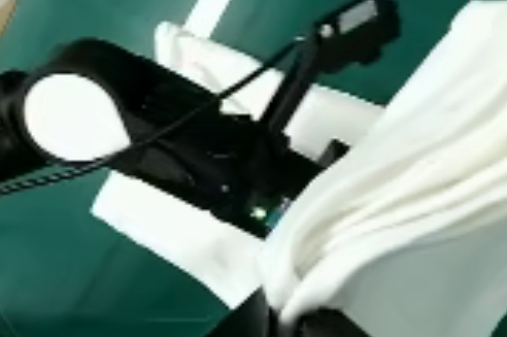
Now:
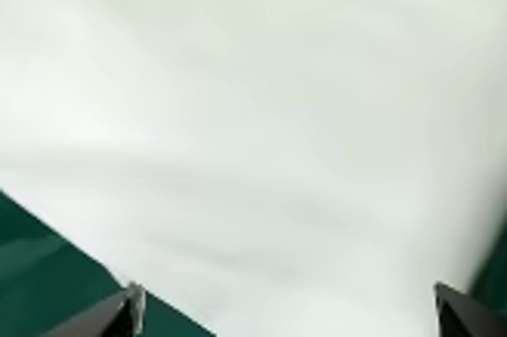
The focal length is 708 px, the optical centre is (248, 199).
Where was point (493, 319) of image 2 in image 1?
on the gripper
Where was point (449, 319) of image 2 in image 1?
on the gripper
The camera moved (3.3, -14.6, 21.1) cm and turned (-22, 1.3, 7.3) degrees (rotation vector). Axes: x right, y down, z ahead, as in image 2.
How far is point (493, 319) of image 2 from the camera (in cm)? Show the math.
In image 1: it moves with the camera, so can't triangulate
Estimated depth ~ 14.0 cm
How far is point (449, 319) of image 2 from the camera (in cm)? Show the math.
In image 1: it moves with the camera, so can't triangulate
Estimated depth ~ 15.1 cm
